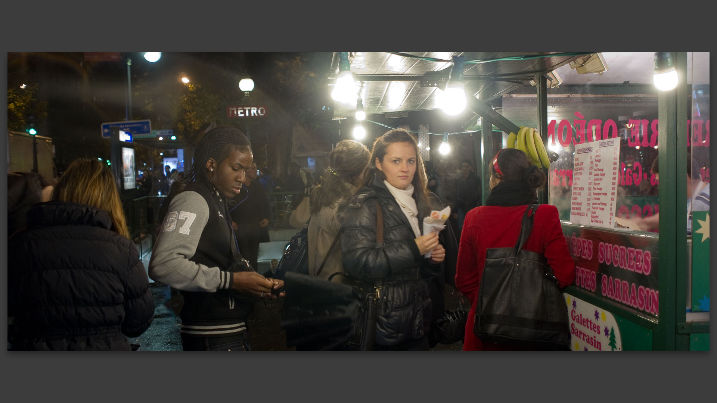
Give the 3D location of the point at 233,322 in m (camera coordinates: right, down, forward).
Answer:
(-0.76, 0.74, 3.01)

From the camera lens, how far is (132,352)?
14.0 ft

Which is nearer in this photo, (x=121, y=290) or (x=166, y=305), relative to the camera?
(x=121, y=290)

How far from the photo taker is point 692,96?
354cm

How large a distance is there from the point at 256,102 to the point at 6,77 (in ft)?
6.95

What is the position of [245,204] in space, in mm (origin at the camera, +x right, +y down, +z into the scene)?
(-1124, 28, 4938)

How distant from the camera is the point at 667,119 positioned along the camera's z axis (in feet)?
10.9

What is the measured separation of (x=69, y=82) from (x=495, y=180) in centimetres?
397

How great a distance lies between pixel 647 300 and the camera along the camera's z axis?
135 inches

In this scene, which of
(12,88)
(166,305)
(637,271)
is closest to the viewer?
(637,271)

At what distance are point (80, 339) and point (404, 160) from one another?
8.31 ft

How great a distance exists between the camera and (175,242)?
291 cm

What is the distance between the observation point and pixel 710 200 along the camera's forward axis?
12.2ft

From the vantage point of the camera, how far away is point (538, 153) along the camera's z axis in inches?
169

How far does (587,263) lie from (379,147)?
75.5 inches

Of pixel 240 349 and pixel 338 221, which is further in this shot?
pixel 338 221

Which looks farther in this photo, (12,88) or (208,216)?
(12,88)

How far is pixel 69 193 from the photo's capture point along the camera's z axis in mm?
3096

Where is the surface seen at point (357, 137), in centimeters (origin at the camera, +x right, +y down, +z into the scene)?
(-1, -60, 462)

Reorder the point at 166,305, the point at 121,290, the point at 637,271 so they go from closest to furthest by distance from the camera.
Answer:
1. the point at 121,290
2. the point at 637,271
3. the point at 166,305

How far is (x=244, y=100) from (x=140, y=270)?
2394 millimetres

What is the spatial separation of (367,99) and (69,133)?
307 cm

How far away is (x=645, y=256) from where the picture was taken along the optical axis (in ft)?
11.3
